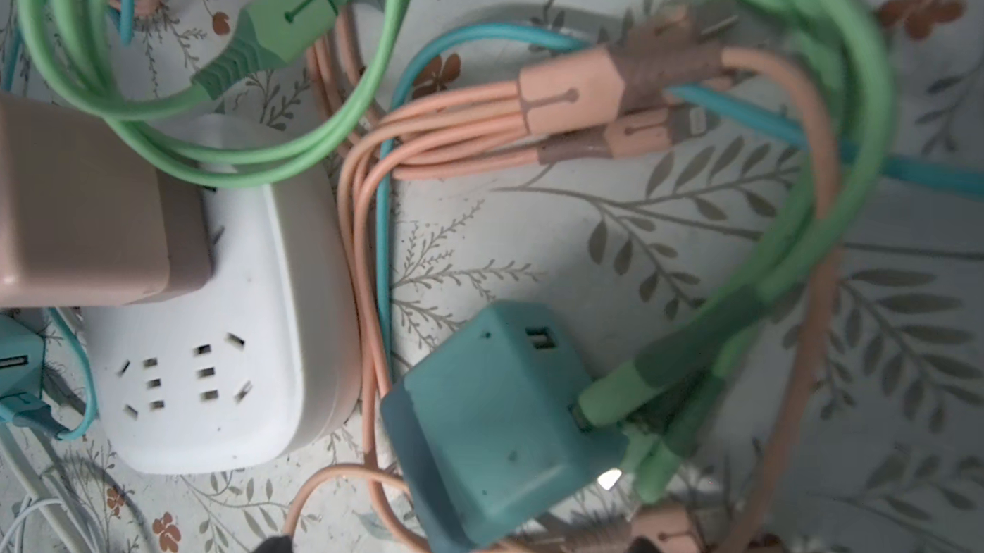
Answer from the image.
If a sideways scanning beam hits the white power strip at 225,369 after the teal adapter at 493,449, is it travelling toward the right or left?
left
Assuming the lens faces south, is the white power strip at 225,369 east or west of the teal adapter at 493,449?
east
